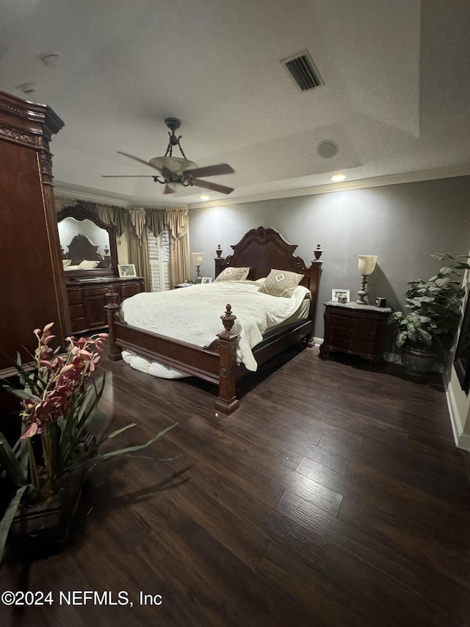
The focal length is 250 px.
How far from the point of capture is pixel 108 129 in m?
2.53

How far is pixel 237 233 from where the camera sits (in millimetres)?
4715

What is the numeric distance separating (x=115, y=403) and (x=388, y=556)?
7.16ft

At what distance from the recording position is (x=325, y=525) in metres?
1.29

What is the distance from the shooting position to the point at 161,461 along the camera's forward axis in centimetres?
167

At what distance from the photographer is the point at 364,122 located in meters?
2.19

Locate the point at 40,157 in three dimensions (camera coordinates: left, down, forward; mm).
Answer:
(908, -727, 1163)

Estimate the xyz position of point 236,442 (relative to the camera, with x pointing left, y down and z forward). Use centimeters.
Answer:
(-1, 96, 185)

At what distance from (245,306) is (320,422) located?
137cm

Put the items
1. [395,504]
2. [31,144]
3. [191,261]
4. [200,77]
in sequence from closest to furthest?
1. [31,144]
2. [395,504]
3. [200,77]
4. [191,261]

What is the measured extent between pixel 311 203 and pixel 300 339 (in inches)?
82.0

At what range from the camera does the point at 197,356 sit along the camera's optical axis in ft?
8.04

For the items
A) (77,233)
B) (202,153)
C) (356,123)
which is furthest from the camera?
(77,233)

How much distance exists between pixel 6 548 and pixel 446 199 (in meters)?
4.57

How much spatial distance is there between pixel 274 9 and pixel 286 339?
2.71 metres

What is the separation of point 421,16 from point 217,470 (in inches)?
103

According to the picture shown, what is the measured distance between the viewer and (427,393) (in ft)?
8.44

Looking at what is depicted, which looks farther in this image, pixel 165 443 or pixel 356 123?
pixel 356 123

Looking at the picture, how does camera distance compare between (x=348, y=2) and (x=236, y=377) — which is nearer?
(x=348, y=2)

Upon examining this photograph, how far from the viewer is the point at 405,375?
2941mm

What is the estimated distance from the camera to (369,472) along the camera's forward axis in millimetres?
1613

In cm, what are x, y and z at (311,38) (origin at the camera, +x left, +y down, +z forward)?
(-44, -156, 142)

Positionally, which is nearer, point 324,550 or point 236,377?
point 324,550
